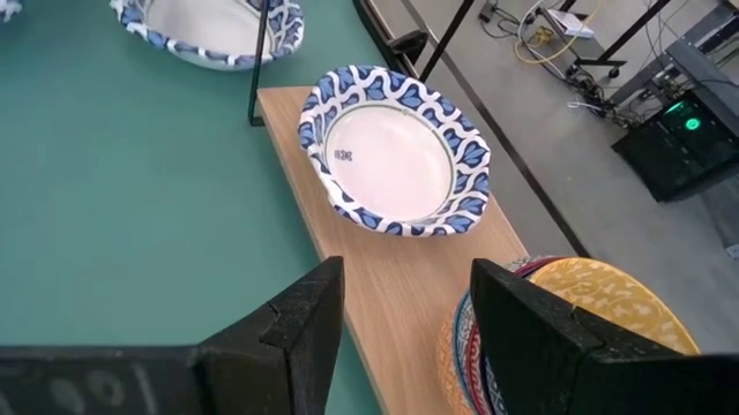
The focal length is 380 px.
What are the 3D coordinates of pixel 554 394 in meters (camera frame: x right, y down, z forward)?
(0.031, 0.032, 0.064)

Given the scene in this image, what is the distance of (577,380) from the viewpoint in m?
0.058

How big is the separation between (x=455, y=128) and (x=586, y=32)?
10.517ft

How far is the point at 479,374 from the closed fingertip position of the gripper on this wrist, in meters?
0.125

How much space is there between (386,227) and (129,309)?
0.197 m

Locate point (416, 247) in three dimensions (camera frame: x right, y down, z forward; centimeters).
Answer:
(3.6, 3.4, 33.0)

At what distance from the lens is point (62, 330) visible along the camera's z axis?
0.252 m

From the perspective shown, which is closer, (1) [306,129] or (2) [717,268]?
(1) [306,129]

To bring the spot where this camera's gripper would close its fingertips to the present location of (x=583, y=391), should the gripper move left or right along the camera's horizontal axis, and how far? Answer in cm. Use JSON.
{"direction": "right", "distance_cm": 2.1}

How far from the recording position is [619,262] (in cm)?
189.0

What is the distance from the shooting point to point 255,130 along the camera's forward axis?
1.271 feet

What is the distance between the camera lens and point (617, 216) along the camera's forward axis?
2079 millimetres

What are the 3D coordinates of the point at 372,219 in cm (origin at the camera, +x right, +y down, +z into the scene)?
(-0.2, 0.8, 27.4)

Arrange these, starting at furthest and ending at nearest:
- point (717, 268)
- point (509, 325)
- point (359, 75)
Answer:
point (717, 268), point (359, 75), point (509, 325)

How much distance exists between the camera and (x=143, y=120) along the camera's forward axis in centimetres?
34.7

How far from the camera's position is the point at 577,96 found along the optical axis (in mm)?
2618

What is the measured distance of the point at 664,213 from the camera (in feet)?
7.418

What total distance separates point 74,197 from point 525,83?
2.608m

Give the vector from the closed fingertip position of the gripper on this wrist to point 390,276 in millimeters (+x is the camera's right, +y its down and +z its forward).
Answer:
(2, 37, 198)

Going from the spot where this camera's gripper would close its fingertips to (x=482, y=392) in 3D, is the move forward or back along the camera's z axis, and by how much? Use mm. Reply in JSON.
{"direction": "forward", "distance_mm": 94}

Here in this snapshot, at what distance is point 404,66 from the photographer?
505 mm

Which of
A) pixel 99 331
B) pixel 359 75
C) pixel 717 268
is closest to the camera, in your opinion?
pixel 99 331

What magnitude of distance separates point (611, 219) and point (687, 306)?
0.560m

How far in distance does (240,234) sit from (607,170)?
98.75 inches

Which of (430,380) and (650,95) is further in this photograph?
(650,95)

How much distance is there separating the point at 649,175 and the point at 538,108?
808mm
